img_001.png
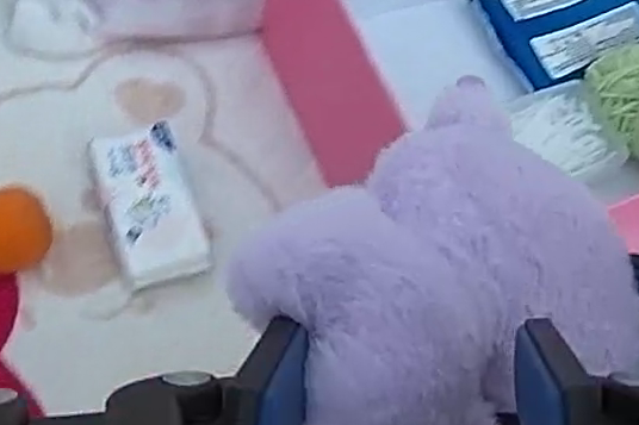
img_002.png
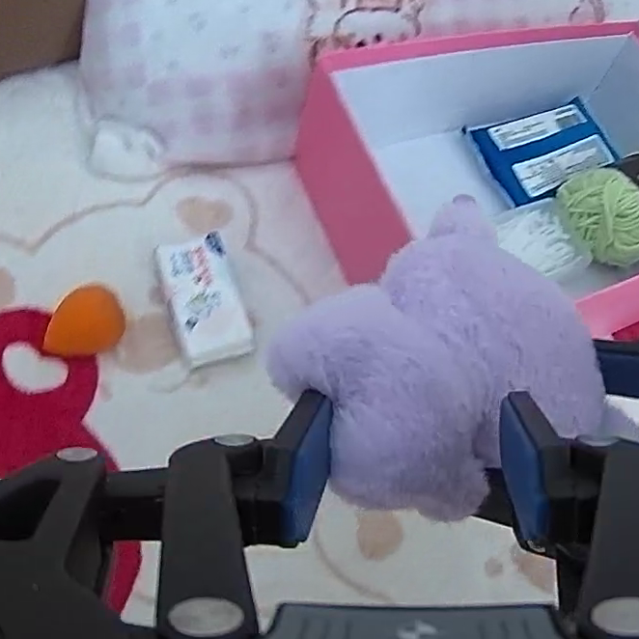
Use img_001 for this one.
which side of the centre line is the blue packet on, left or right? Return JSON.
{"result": "right"}
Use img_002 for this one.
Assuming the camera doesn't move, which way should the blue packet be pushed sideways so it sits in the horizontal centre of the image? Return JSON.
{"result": "left"}
